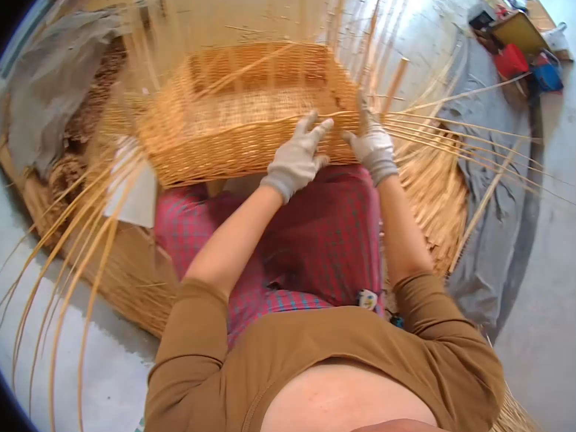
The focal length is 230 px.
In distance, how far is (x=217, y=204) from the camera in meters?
0.58

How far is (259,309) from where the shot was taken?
49.4 centimetres

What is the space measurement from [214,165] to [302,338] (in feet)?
1.39

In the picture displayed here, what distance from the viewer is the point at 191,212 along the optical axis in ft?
1.53

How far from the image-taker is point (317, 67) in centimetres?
76.6

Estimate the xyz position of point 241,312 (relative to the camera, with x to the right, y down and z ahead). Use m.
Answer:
(-0.109, 0.217, 0.477)

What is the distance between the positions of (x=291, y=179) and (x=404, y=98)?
2.842 feet

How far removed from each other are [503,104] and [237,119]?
160.3 centimetres

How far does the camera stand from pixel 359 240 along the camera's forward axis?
0.47m

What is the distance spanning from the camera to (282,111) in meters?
0.69

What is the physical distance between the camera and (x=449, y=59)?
0.87m

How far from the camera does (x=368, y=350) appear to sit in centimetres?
21.2

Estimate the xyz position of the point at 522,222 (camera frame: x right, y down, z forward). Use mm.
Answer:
(1372, 45, 804)

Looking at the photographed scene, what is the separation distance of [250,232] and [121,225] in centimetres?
81.8

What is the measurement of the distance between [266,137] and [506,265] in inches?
54.16

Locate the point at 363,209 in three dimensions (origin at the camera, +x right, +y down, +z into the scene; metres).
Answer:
(0.158, -0.013, 0.465)

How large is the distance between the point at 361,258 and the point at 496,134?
122.8 centimetres

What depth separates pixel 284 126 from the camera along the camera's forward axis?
462 mm
